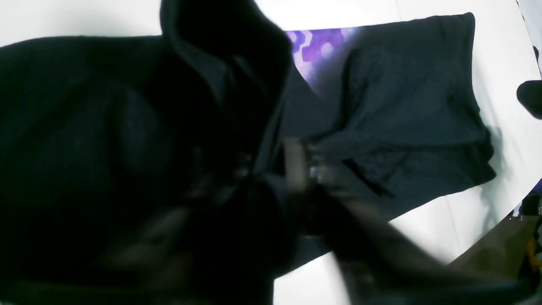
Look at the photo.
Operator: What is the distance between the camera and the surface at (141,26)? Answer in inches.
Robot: 5.4 in
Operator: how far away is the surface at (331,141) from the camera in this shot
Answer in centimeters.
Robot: 17.0 cm
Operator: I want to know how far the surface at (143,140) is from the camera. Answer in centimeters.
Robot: 12.7 cm
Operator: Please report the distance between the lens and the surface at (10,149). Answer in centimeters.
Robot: 10.5 cm
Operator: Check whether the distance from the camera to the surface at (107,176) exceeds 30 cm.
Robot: no
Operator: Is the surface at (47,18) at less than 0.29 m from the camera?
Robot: yes
